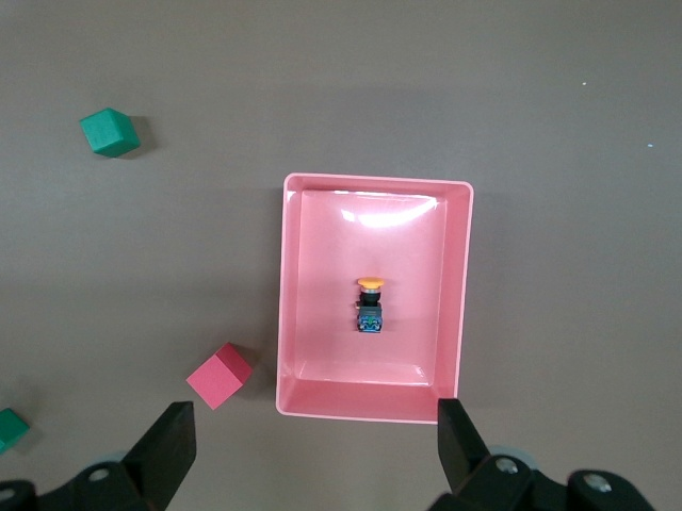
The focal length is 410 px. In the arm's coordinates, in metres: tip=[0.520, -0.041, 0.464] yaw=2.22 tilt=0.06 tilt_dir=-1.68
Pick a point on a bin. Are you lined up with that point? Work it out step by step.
Bin: at (287, 319)
Going straight down, the gripper lands at: (348, 274)
Error right in the image ~ -0.084 m
Error up in the image ~ -0.057 m
Image right, in the arm's axes = (cos(yaw), sin(yaw)) = (cos(2.22), sin(2.22)) = (-0.605, 0.797)
Image up, in the arm's axes = (-sin(yaw), cos(yaw)) = (-0.797, -0.605)
Move = error right * image right + error up * image up = -0.084 * (-0.605, 0.797) + (-0.057) * (-0.797, -0.605) = (0.096, -0.032) m
Goal = tip + move = (0.520, -0.041) + (0.096, -0.032) = (0.616, -0.073) m
Length of the move = sqrt(0.096**2 + (-0.032)**2) = 0.101 m
Lined up (within 0.02 m)? 0.101 >= 0.02, so no
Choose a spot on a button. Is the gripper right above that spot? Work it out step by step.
Button: at (370, 305)
Going straight down, the gripper lands at: (348, 274)
Error right in the image ~ 0.032 m
Error up in the image ~ -0.043 m
Image right, in the arm's axes = (cos(yaw), sin(yaw)) = (cos(2.22), sin(2.22)) = (-0.605, 0.797)
Image up, in the arm's axes = (-sin(yaw), cos(yaw)) = (-0.797, -0.605)
Move = error right * image right + error up * image up = 0.032 * (-0.605, 0.797) + (-0.043) * (-0.797, -0.605) = (0.015, 0.052) m
Goal = tip + move = (0.520, -0.041) + (0.015, 0.052) = (0.535, 0.011) m
Length of the move = sqrt(0.015**2 + 0.052**2) = 0.054 m
Lined up (within 0.02 m)? 0.054 >= 0.02, so no
